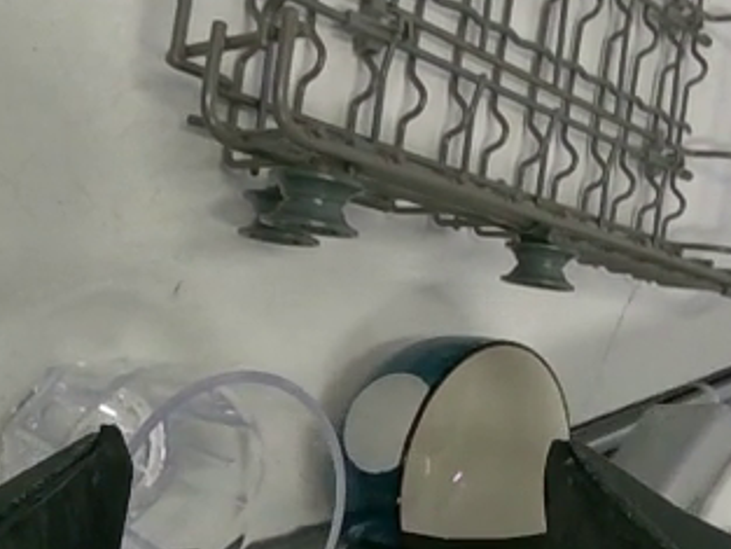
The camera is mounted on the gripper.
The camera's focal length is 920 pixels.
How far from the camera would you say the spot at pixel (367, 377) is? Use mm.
Somewhere near 408 mm.
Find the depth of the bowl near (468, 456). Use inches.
The depth is 16 in.
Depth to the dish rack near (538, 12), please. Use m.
Roughly 0.47 m.
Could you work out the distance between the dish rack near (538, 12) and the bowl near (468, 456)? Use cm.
22 cm
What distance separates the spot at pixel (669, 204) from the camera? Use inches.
22 in from the camera.
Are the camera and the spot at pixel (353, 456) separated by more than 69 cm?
No.
